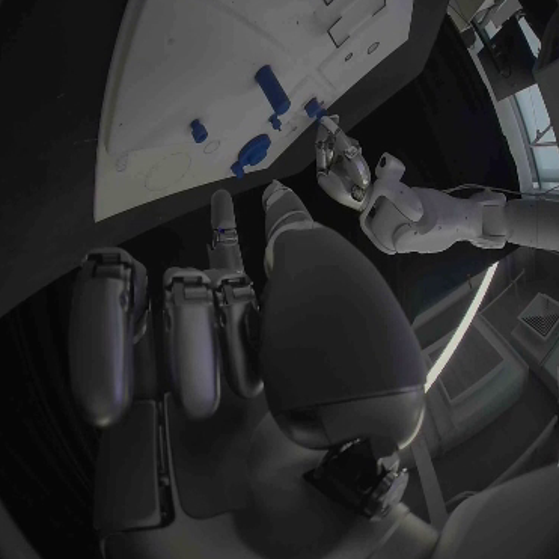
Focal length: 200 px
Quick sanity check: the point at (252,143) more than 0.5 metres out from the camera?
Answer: no
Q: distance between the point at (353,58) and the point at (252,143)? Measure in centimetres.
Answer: I'd say 18.5 centimetres.
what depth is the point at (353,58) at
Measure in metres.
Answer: About 0.201 metres from the camera.
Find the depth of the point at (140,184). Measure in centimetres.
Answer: Around 18.7 centimetres.
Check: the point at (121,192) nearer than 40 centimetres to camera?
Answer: yes
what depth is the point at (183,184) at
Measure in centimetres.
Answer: The depth is 26.2 centimetres.
